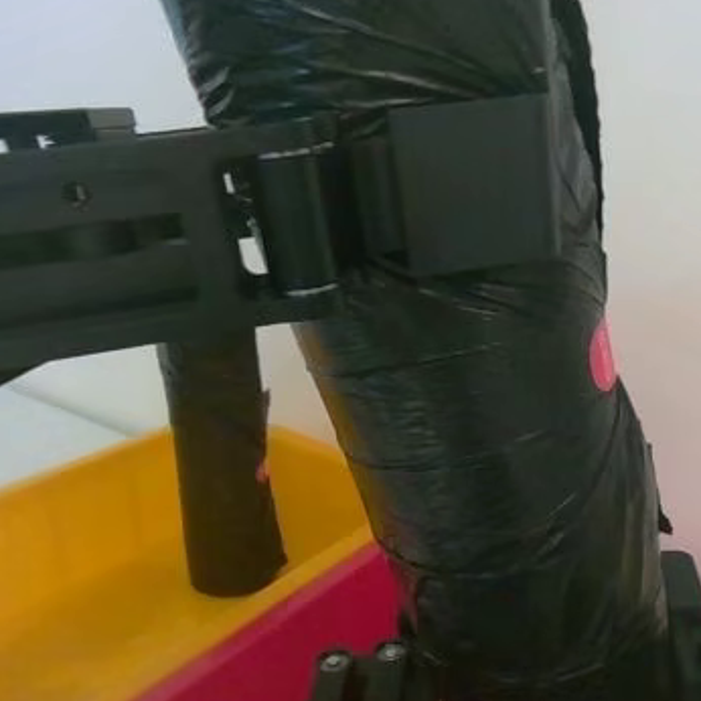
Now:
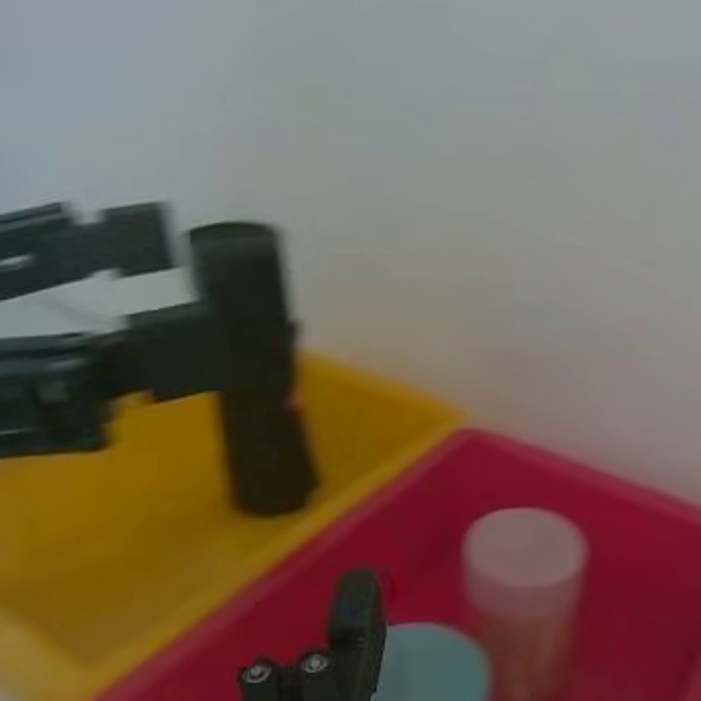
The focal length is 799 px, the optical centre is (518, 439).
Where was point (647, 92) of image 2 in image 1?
[617, 160]
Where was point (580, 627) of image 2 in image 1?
out of view
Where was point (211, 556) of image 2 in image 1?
[165, 635]
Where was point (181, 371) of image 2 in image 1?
moved
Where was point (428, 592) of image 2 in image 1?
hidden
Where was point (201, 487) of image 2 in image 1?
[160, 564]
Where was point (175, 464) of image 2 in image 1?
[133, 540]
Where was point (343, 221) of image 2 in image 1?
hidden
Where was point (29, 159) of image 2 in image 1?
hidden
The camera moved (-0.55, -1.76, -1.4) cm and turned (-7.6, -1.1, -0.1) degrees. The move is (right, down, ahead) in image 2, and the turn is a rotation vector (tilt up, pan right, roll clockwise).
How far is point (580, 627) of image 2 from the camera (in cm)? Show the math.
Match in image 1: out of view, so can't triangulate
Estimated depth ≈ 40.5 cm
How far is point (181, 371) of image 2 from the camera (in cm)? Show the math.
Match in image 1: it moved, so can't triangulate
Estimated depth ≈ 17.3 cm
